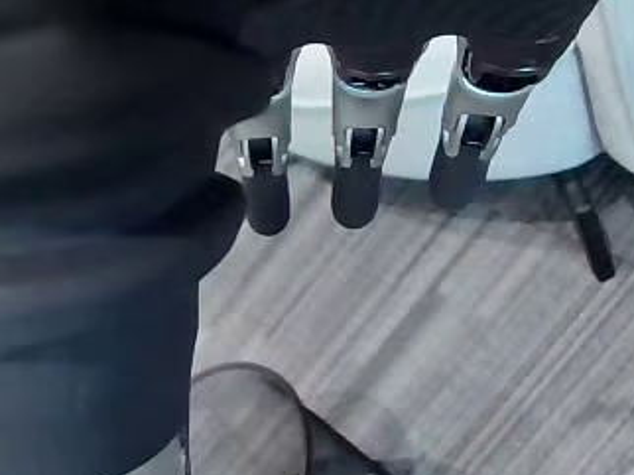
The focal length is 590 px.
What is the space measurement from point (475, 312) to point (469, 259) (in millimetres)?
80

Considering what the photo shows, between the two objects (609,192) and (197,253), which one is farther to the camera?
(609,192)

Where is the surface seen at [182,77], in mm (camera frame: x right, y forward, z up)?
(-11, 49, 12)

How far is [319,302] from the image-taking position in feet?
2.895

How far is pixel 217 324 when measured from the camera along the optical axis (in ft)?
3.233

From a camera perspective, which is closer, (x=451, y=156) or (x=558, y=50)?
(x=558, y=50)

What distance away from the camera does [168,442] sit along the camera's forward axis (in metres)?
0.066

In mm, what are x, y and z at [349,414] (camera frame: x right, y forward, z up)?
(42, 741, -226)

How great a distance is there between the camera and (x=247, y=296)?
0.985 meters

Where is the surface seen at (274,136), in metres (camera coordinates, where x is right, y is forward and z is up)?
(-0.009, 0.126, 0.020)

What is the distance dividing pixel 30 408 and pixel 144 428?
0.013 m

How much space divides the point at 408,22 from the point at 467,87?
0.040 metres

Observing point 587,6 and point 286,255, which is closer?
point 587,6

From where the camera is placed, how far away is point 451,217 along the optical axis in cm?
84.5

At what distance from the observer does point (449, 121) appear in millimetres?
132

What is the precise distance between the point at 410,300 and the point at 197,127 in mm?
764

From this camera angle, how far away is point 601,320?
662 mm

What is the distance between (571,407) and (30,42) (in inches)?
26.70

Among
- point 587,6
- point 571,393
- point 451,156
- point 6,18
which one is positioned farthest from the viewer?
point 571,393

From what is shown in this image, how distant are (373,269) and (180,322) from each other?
811 millimetres

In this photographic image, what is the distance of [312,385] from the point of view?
0.797m

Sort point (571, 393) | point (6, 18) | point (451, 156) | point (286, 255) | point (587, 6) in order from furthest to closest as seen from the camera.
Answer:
1. point (286, 255)
2. point (571, 393)
3. point (451, 156)
4. point (587, 6)
5. point (6, 18)

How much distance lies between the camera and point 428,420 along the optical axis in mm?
688
